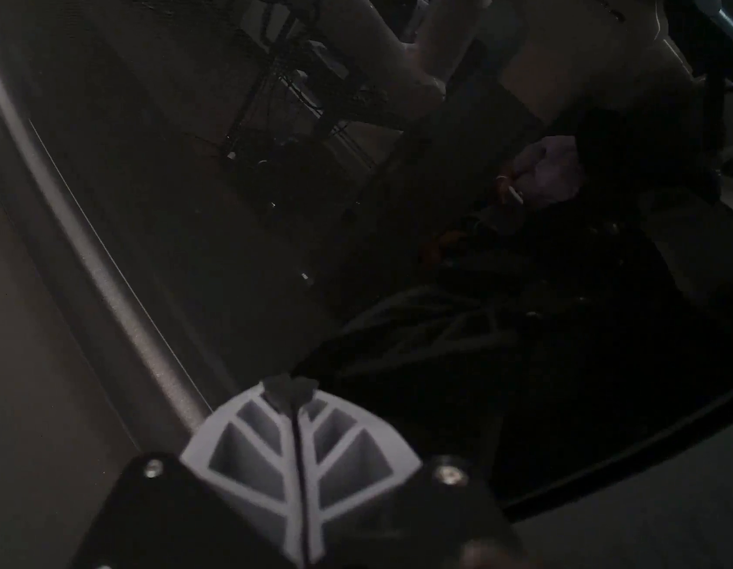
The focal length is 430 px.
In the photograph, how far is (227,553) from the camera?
56 mm

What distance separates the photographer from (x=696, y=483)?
0.076m

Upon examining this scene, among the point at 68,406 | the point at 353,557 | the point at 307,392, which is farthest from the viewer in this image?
the point at 68,406

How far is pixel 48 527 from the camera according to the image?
15.5 centimetres

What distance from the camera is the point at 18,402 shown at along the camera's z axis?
0.573 feet

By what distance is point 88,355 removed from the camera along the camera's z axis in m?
0.211

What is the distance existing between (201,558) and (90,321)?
21.0 cm

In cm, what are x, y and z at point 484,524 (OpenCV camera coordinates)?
(1.9, 3.8, 6.7)

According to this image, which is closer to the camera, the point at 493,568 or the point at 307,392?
the point at 493,568

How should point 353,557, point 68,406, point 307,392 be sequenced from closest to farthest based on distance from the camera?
point 353,557
point 307,392
point 68,406

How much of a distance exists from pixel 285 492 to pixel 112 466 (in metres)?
0.169

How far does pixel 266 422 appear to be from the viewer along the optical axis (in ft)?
0.312

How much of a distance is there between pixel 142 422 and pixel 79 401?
35 millimetres

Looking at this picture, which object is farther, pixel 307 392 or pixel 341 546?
pixel 307 392

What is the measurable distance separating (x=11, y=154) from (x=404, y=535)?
1.087 ft

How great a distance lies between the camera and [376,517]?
2.69 inches

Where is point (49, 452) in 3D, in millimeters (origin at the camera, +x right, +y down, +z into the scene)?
(-150, 83, 173)

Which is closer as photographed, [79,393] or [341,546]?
[341,546]

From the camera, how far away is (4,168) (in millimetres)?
234

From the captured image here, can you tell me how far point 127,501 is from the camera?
2.48 inches

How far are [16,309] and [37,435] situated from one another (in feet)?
0.240

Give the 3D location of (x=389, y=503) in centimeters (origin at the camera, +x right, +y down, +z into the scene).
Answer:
(0.4, 3.7, 7.1)

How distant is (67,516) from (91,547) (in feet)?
0.524
